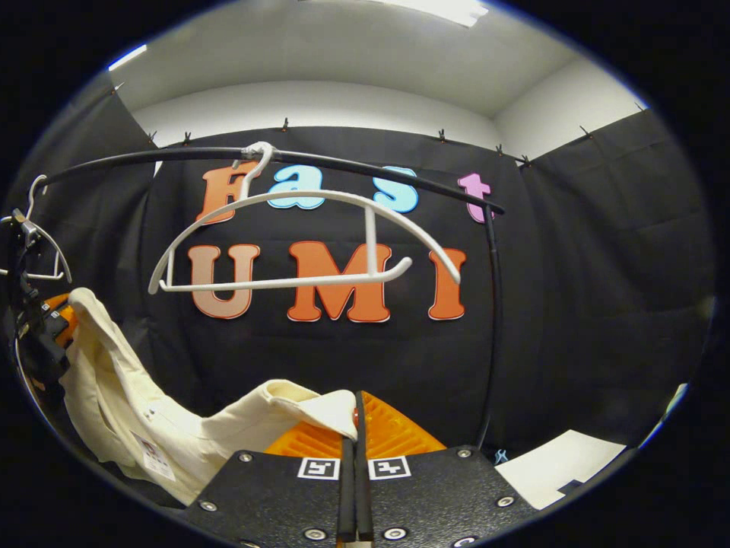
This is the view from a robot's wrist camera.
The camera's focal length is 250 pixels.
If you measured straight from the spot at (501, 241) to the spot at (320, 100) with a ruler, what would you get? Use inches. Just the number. 65.7
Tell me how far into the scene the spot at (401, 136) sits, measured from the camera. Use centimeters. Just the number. 101.6
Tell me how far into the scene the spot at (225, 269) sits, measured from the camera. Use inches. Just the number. 33.2
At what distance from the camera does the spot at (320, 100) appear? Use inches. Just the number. 54.3
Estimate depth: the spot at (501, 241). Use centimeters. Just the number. 98.7
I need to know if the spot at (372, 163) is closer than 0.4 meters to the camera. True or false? false
